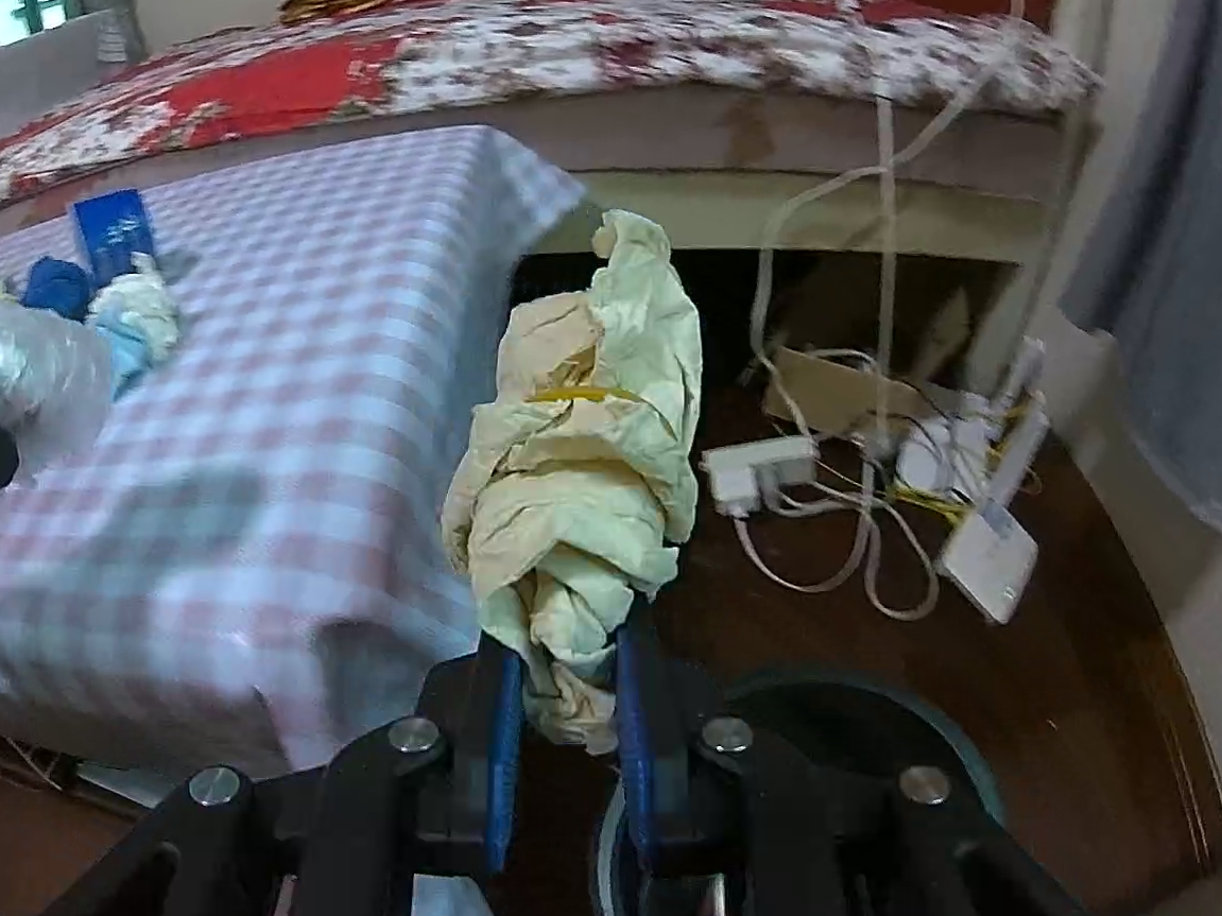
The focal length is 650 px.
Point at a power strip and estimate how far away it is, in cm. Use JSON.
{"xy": [768, 468], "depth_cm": 75.2}
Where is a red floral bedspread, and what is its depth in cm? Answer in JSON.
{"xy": [555, 49], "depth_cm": 55.2}
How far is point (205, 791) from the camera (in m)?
0.062
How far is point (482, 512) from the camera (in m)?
0.112
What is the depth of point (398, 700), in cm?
23.4
